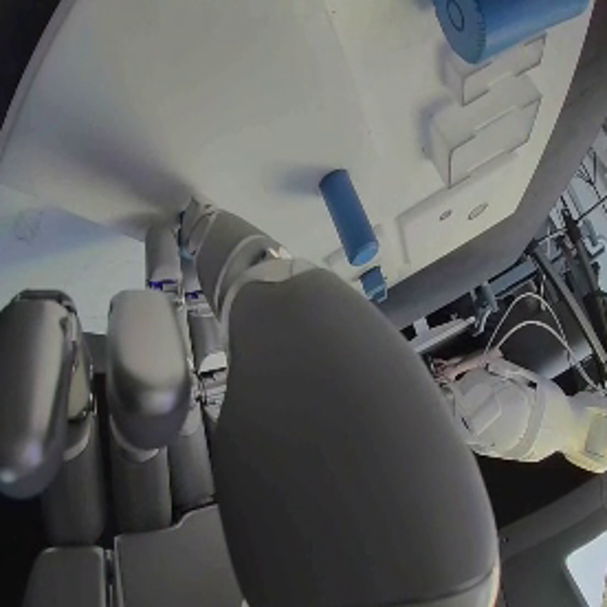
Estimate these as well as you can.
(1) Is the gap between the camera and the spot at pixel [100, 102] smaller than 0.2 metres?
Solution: yes
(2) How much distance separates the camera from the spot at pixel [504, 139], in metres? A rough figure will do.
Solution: around 0.16 metres
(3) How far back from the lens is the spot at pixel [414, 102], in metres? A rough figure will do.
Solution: around 0.13 metres
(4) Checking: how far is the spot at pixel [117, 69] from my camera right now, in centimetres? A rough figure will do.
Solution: around 7 centimetres
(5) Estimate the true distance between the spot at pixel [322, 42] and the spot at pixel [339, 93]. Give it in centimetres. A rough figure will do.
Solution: around 2 centimetres
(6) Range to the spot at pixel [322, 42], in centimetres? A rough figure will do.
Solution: around 9 centimetres
